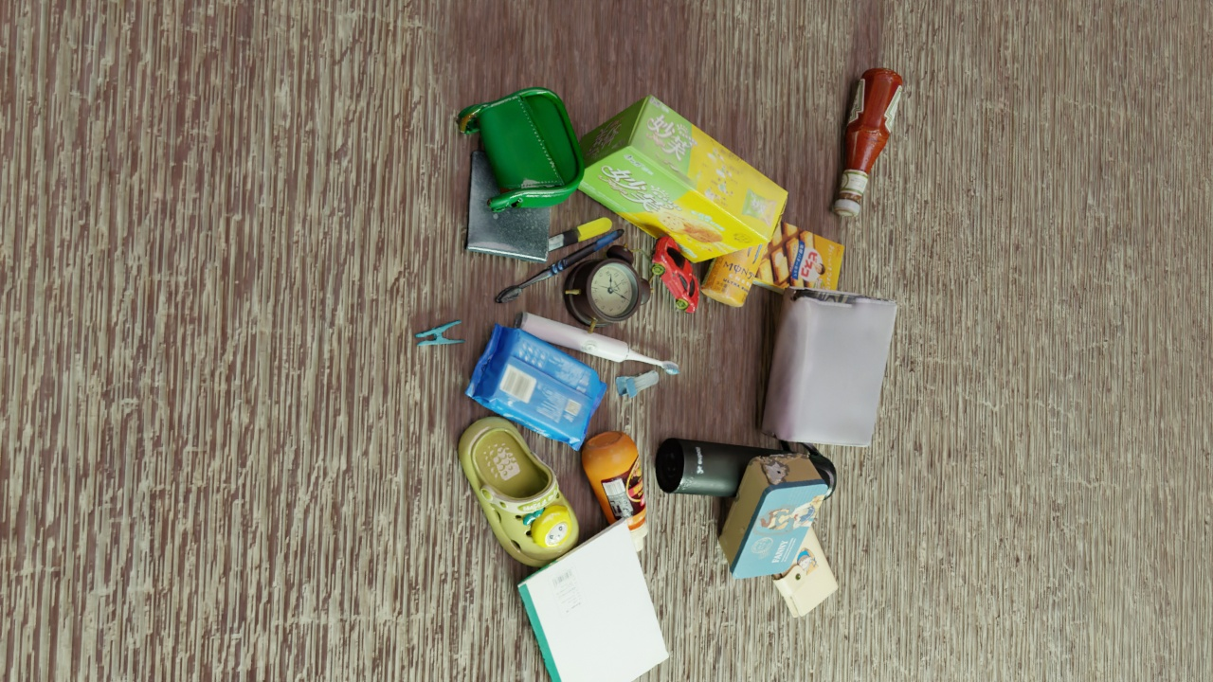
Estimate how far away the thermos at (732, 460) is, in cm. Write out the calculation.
Opposite edges: (654, 465), (836, 475)
Physical size across the line of sight ≈ 23.4 cm
Size in the image = √((836 - 654)² + (475 - 465)²) = 182 px
Focal length ≈ 870 px
Depth = focal length × physical size / size in the image = 870 × 23.4 / 182 = 111.9 cm
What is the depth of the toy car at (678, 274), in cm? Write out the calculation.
Opposite edges: (654, 245), (697, 305)
Physical size across the line of sight ≈ 9.0 cm
Size in the image = √((697 - 654)² + (305 - 245)²) = 74 px
Depth = focal length × physical size / size in the image = 870 × 9.0 / 74 = 105.8 cm
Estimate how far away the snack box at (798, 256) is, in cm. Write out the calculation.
Opposite edges: (764, 252), (838, 280)
Physical size across the line of sight ≈ 10.5 cm
Size in the image = √((838 - 764)² + (280 - 252)²) = 79 px
Depth = focal length × physical size / size in the image = 870 × 10.5 / 79 = 115.6 cm
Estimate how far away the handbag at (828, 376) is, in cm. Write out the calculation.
Opposite edges: (841, 291), (815, 443)
Physical size across the line of sight ≈ 20.0 cm
Size in the image = √((841 - 815)² + (443 - 291)²) = 154 px
Depth = focal length × physical size / size in the image = 870 × 20.0 / 154 = 113.0 cm
